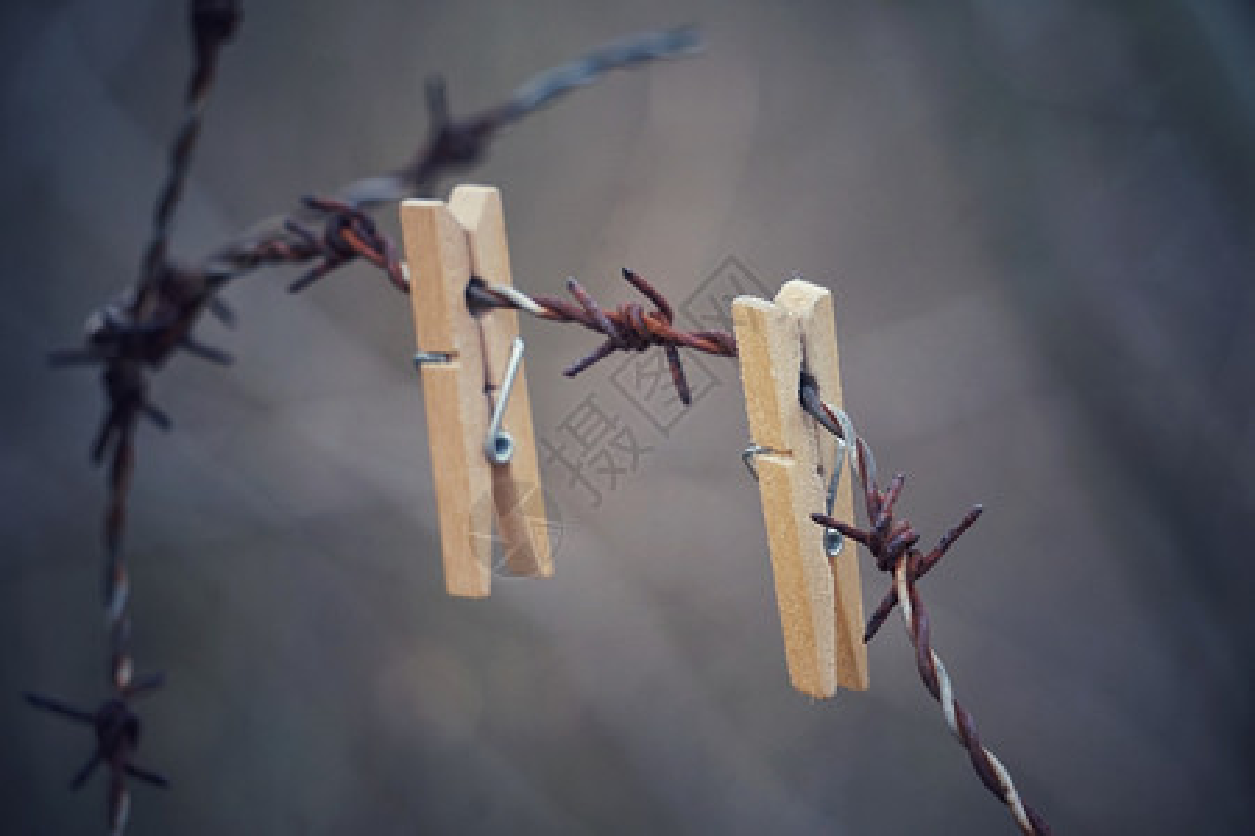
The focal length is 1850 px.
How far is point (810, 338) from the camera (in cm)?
31.7
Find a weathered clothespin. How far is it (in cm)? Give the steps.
Location: (801, 480)
Edge pixels: (785, 285), (829, 692)
Apparent span = √((829 - 785)² + (692 - 285)²) = 409 px
Real span ≈ 7.0 cm
Depth = focal length · real span / apparent span = 1850 · 7.0 / 409 = 31.7 cm
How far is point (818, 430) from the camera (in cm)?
32.0
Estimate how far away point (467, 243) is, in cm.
35.6
